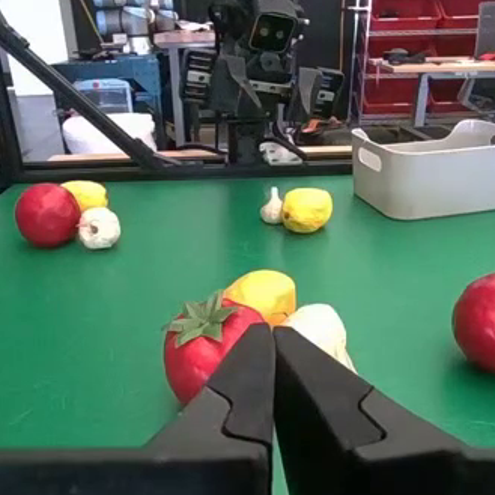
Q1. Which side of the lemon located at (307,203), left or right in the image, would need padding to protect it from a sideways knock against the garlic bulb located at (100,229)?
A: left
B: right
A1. A: left

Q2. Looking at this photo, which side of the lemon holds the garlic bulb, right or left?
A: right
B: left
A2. B: left

